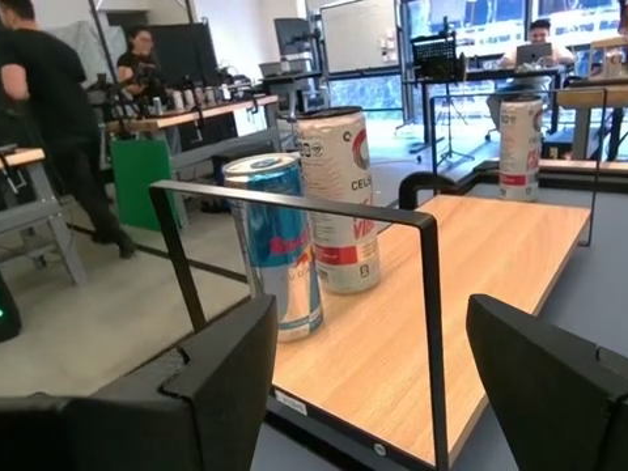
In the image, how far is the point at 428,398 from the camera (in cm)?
25.5

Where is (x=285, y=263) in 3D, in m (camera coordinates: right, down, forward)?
(-0.021, 0.021, 0.317)

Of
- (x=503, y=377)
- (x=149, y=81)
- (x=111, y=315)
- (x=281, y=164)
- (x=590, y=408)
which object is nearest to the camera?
(x=590, y=408)

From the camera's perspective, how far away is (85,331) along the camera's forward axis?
2.182 meters

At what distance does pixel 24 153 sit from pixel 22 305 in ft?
3.082

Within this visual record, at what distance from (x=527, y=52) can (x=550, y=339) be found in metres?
3.313

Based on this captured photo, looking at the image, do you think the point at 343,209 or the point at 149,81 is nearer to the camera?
the point at 343,209

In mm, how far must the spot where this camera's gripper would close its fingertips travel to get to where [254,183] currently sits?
202

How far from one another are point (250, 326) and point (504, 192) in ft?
2.247

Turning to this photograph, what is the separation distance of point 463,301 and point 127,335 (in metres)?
2.058

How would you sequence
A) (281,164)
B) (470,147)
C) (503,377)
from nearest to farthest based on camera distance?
1. (503,377)
2. (281,164)
3. (470,147)

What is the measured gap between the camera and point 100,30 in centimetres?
360.7

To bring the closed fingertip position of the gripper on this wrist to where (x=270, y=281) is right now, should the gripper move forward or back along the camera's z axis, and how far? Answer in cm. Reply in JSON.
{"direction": "forward", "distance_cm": 20.9}

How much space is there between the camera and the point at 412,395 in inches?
10.19

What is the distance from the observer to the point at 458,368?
0.274m

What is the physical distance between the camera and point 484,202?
1.869 ft

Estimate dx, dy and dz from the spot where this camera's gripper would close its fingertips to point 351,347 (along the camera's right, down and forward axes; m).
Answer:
(0.013, 0.064, 0.209)

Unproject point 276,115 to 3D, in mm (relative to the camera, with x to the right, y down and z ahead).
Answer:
(-290, -940, 3347)

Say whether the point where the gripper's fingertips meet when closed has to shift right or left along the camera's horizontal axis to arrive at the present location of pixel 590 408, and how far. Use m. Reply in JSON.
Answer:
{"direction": "right", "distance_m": 0.026}

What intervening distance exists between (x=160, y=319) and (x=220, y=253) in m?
0.777

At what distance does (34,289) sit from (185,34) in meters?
2.403

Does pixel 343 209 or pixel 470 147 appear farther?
pixel 470 147

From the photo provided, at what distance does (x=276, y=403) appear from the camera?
336 millimetres

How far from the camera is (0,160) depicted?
7.145 ft

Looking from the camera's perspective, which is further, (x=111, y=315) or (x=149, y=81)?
(x=149, y=81)

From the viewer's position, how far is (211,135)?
3.314m

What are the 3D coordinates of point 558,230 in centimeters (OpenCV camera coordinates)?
(26.6, -0.5, 44.9)
